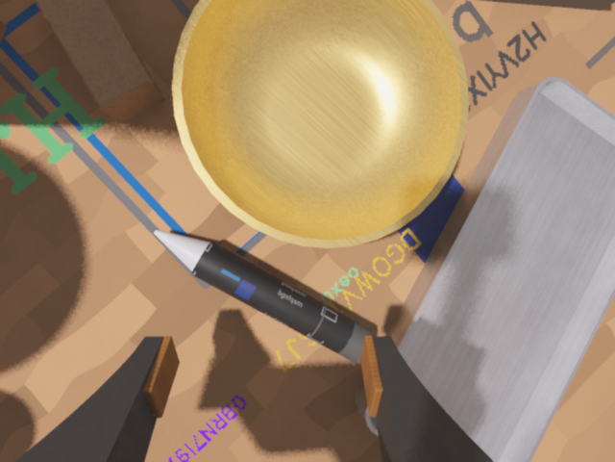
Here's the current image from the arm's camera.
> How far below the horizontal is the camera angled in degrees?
81
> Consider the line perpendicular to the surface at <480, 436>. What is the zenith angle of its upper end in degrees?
0
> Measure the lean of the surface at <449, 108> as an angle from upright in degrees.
20
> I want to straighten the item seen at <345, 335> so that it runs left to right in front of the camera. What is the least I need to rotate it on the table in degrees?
30
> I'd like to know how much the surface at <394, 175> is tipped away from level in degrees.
45
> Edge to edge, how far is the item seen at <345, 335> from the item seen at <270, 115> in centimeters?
2.0
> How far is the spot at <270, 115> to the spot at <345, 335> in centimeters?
9.8
